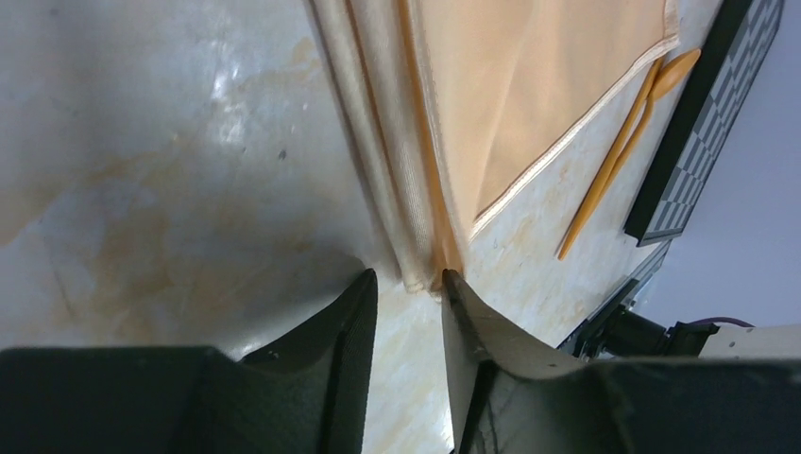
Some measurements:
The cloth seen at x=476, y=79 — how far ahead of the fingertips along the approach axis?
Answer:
The cloth is 5.2 cm ahead.
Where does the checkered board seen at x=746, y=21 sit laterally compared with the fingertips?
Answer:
Best guess: 31.3 cm to the right.
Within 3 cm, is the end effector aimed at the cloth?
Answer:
Nope.
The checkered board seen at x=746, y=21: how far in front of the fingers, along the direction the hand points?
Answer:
30.5 cm along the approach axis.
